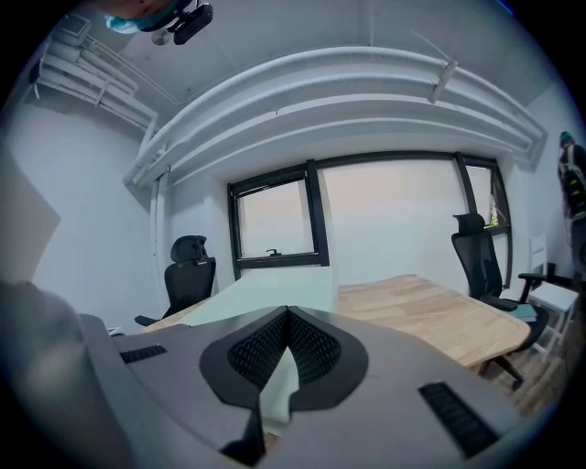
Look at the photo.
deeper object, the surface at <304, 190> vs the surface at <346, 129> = The surface at <304, 190>.
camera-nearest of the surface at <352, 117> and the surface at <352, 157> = The surface at <352, 117>.
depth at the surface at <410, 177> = 938mm.
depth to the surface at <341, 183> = 1108mm.
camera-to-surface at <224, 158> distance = 1090mm.
